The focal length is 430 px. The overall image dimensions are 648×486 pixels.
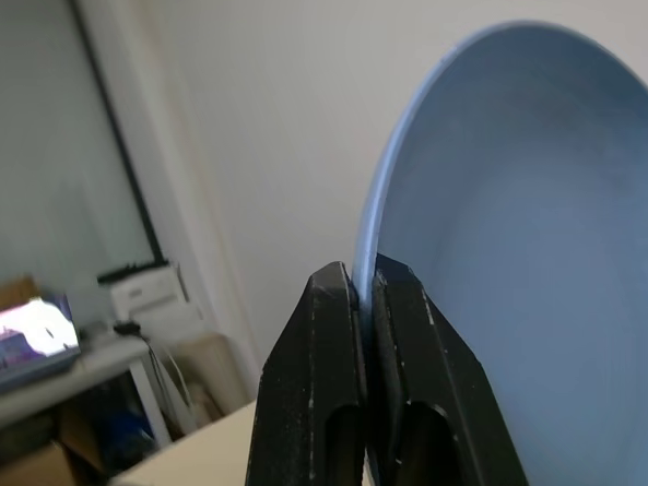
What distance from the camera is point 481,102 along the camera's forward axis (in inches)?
5.07

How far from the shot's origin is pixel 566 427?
147 mm

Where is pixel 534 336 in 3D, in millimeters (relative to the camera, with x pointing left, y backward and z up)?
(-71, -146, -32)

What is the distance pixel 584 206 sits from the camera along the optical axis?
0.17 meters

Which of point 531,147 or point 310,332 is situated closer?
point 310,332

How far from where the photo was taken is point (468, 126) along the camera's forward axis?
128mm

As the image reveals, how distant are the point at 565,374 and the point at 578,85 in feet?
0.33

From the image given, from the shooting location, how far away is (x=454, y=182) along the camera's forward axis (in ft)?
0.42

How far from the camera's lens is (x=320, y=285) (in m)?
0.08

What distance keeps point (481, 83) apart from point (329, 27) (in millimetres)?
827

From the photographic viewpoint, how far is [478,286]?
0.435 ft

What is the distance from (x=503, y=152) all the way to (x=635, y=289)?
84 mm

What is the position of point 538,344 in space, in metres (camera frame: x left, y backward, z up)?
(-0.072, -0.146, -0.034)

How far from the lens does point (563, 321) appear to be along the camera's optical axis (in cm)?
15.5

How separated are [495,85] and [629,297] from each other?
103 mm

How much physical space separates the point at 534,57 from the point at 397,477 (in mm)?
128

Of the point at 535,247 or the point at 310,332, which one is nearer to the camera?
the point at 310,332

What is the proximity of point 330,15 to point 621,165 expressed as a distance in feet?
2.64

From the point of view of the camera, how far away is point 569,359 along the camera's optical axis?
15.3 cm

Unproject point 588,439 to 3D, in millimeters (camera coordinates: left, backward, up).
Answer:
(-91, -149, -68)

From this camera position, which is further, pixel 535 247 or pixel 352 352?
pixel 535 247
